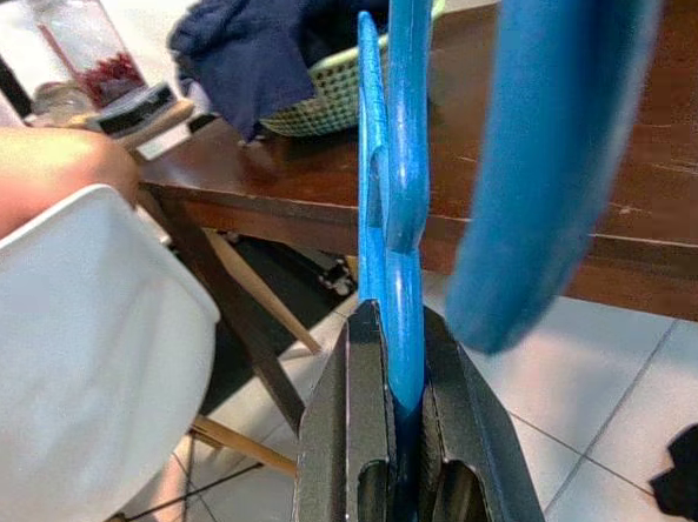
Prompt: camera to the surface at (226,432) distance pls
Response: 30.5 inches.

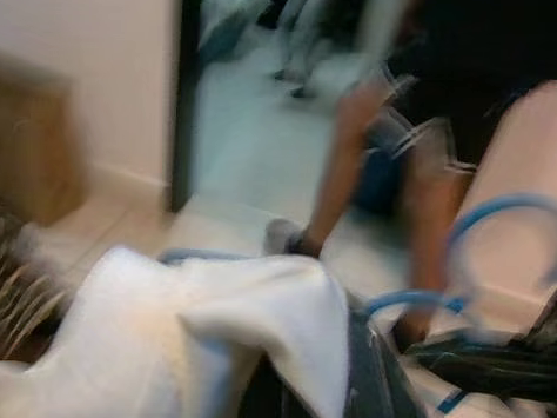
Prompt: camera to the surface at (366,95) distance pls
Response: 38.9 inches.

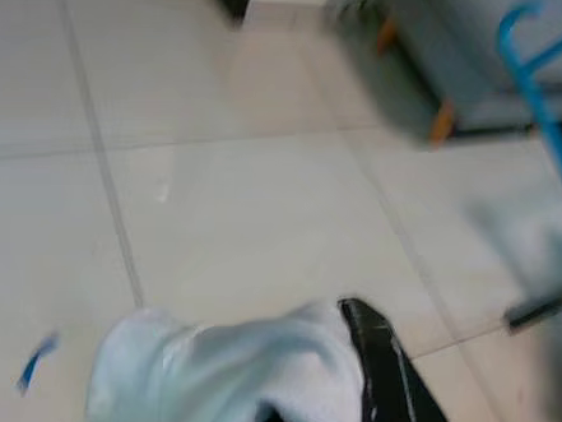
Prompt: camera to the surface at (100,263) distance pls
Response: 34.5 inches.

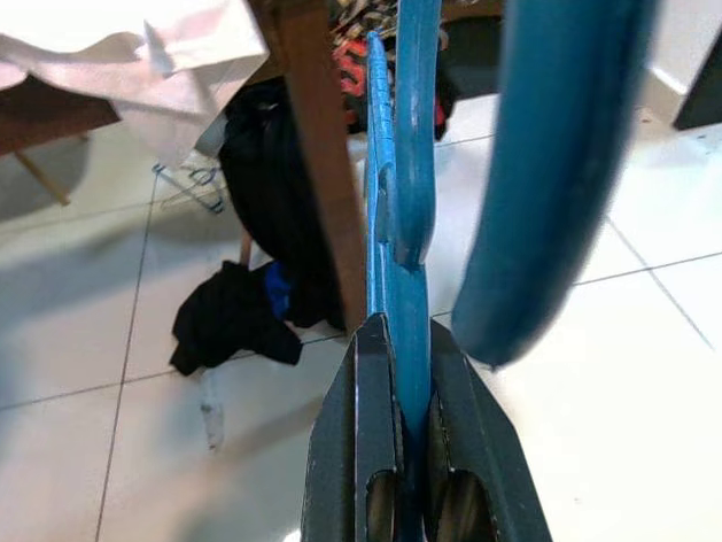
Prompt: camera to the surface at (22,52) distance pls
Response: 10.6 inches.

